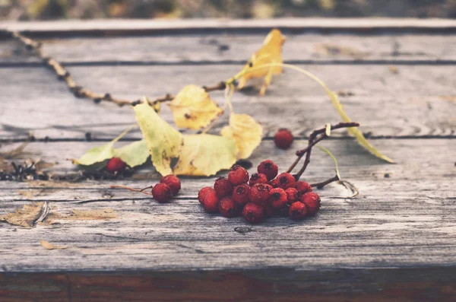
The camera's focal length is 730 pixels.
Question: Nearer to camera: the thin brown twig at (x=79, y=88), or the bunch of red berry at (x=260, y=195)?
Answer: The bunch of red berry is the nearer one.

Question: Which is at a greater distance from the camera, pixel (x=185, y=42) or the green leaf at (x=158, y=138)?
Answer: It's pixel (x=185, y=42).

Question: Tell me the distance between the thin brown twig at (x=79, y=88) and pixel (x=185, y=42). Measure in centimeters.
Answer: Close to 11.2 cm.

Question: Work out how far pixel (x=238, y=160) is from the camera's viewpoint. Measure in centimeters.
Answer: About 39.4 cm.

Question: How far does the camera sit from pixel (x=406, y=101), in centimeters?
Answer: Approximately 46.5 cm.

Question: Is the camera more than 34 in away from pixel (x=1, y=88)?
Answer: no

